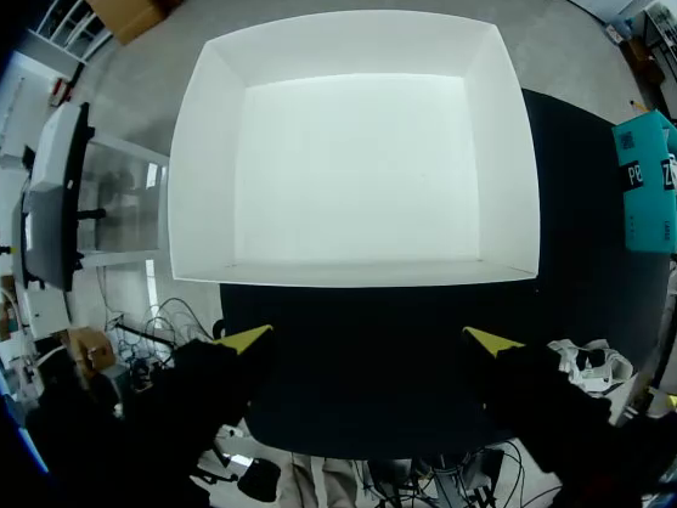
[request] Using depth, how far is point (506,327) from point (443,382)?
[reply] 0.136 meters
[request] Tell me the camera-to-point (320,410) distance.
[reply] 0.383 meters
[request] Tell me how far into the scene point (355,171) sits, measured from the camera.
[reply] 0.344 meters
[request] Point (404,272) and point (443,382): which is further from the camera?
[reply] point (443,382)
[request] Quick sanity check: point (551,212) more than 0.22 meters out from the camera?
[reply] yes
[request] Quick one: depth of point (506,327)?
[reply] 0.335 meters
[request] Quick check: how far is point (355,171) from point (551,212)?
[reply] 0.331 meters
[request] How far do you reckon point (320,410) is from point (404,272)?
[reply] 0.295 meters
